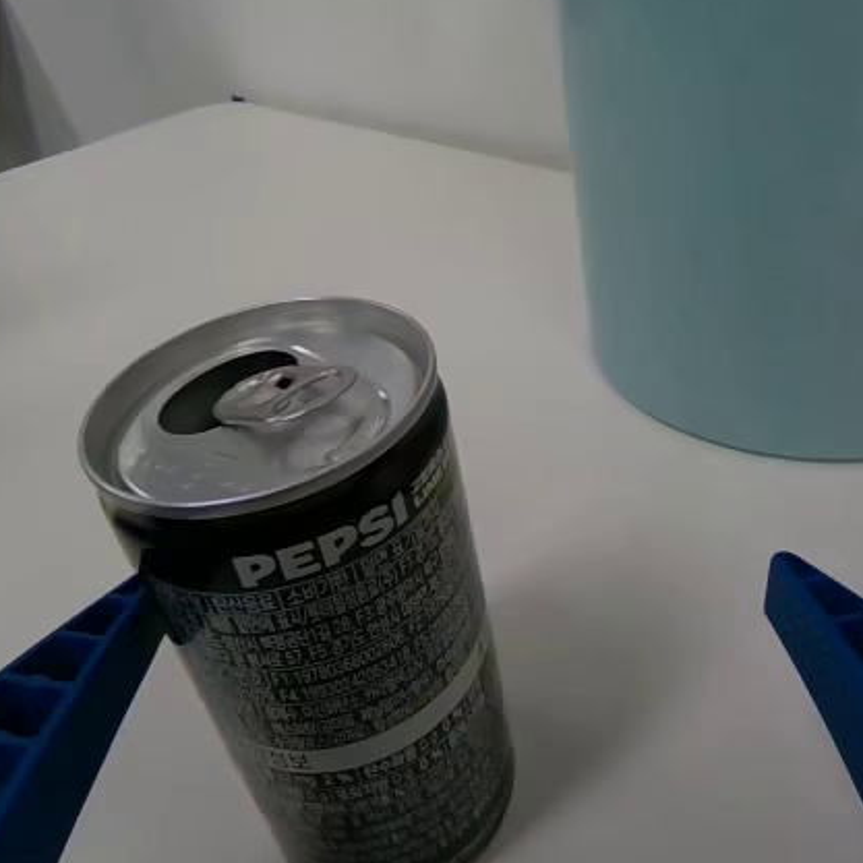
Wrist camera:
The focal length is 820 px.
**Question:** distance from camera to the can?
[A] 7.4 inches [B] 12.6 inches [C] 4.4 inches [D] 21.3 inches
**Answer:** [C] 4.4 inches

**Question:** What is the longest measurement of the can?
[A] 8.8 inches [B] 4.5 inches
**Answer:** [B] 4.5 inches

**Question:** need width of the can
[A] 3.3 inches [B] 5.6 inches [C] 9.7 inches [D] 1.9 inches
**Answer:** [D] 1.9 inches

